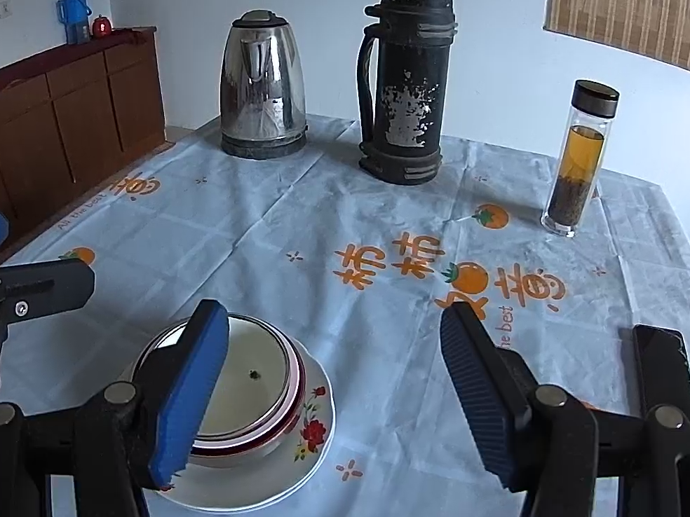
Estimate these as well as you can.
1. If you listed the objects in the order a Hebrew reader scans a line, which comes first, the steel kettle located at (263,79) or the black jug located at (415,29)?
The black jug
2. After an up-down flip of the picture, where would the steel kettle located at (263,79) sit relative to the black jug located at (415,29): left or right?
Left
